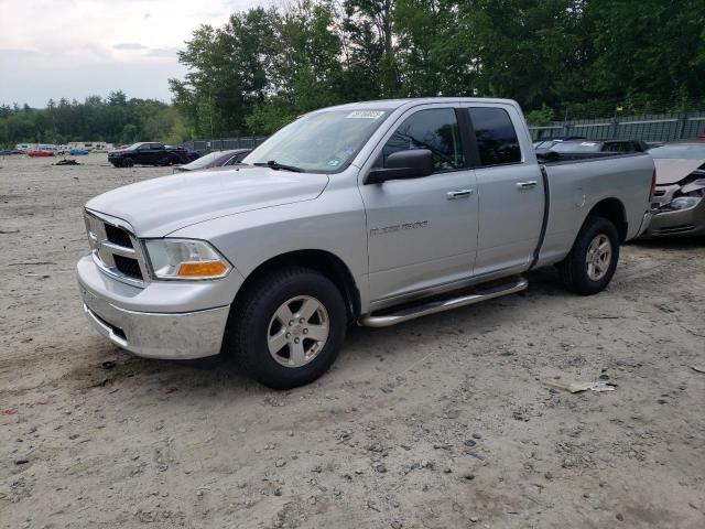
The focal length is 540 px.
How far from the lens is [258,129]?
177 feet

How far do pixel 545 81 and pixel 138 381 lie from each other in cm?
3663

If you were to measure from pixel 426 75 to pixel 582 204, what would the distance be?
120 feet

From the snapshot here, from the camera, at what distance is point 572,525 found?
2.43 m

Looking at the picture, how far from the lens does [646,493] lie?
264 cm

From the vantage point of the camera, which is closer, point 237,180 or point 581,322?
point 237,180

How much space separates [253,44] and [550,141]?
177 ft

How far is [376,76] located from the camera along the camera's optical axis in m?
44.3

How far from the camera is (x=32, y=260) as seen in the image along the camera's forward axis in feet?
24.3

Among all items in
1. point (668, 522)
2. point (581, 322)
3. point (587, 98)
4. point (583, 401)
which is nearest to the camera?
point (668, 522)

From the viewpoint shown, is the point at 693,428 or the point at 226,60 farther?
the point at 226,60

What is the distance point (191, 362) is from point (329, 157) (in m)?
1.79

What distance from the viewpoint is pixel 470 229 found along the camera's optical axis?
4.38 m

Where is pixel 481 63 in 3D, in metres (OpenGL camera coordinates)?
(9.10, 14.14, -38.09)

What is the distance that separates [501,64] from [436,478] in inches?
1502

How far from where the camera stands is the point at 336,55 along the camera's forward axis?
145ft

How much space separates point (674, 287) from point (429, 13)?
38.6m

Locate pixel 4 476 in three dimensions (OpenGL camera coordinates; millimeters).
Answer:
(-1798, -1097, -2803)

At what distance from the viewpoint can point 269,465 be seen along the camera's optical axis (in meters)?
2.88

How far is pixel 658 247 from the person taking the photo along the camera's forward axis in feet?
27.0

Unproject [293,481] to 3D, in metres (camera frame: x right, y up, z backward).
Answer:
(-0.30, -1.10, -2.76)

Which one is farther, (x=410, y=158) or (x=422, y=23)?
(x=422, y=23)

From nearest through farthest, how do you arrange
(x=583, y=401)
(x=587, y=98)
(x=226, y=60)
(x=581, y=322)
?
(x=583, y=401)
(x=581, y=322)
(x=587, y=98)
(x=226, y=60)
